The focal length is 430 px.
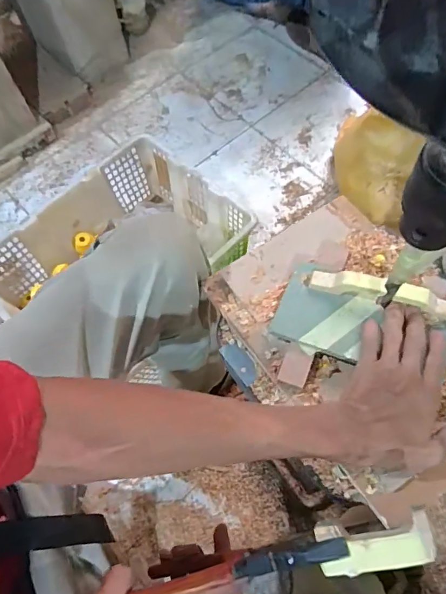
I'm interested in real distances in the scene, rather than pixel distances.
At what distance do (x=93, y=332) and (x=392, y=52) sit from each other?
34.7cm

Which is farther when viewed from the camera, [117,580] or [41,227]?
[41,227]

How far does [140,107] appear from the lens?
127.9 cm

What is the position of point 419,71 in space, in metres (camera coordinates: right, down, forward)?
(0.052, -0.058, 0.118)

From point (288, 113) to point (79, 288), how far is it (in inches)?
39.65

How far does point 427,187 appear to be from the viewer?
248 mm

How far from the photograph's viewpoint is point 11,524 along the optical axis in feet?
1.116

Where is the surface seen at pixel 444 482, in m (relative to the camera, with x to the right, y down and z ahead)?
(0.209, 0.176, 0.380)

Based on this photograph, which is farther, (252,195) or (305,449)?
(252,195)

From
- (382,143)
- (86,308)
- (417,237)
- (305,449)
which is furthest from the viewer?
(382,143)

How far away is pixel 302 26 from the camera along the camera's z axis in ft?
4.553

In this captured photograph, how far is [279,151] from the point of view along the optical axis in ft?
3.817

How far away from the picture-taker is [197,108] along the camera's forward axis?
1.255 m

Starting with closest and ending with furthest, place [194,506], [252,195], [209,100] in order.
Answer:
[194,506], [252,195], [209,100]

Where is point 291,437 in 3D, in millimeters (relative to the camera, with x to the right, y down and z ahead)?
(50, 103, 302)

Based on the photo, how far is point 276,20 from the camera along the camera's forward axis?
1.411 m

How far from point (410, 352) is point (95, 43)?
3.951 feet

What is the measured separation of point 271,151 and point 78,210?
0.517 m

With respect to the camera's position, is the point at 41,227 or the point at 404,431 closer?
the point at 404,431

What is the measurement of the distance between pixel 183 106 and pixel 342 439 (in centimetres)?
115.7

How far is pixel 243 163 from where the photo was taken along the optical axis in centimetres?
113.5

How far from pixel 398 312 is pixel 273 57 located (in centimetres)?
115.0

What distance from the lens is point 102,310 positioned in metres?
0.410
